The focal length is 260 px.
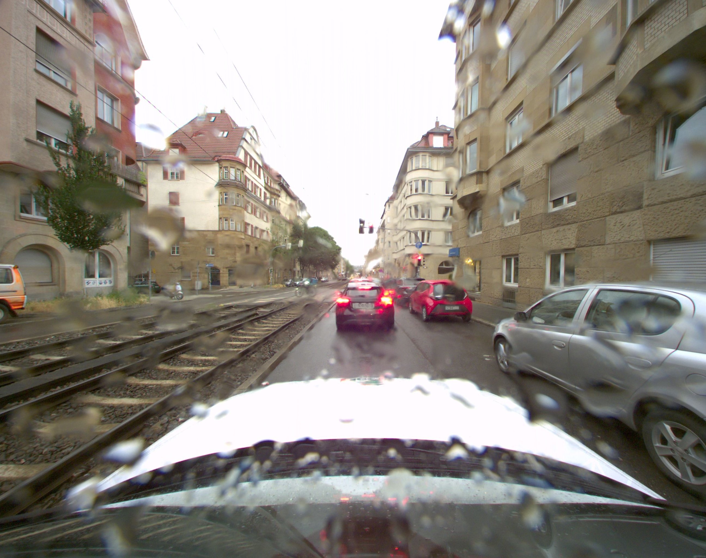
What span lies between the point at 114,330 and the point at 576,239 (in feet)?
45.8

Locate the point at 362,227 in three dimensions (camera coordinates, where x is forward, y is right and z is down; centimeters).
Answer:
(2199, 36, -406)

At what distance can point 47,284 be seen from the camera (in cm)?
1395

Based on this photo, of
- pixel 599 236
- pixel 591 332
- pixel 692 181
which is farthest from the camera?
pixel 599 236

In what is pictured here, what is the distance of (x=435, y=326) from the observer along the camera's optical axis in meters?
8.53

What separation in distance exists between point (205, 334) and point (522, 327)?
7.73m

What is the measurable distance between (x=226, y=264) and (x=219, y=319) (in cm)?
2730

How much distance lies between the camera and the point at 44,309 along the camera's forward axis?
10325mm

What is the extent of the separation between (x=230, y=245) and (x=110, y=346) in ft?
102

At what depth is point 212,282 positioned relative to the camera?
35.0 metres

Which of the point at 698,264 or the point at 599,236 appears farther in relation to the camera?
the point at 599,236

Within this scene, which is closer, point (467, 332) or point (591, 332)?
point (591, 332)

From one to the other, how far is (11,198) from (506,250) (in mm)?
23044

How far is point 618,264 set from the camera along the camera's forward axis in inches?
272

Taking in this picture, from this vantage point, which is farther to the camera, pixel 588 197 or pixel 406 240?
pixel 406 240

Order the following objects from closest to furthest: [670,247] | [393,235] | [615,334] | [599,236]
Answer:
[615,334], [670,247], [599,236], [393,235]

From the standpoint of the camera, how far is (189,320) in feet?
33.7

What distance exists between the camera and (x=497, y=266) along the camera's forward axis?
12996mm

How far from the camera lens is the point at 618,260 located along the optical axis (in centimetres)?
691

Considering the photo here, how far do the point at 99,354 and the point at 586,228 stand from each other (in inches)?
501

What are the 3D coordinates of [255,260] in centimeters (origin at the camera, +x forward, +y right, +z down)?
(4108, -1593, -262)

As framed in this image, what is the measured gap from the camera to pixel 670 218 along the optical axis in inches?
227

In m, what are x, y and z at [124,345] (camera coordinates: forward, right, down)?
(6.00, -5.30, 1.52)
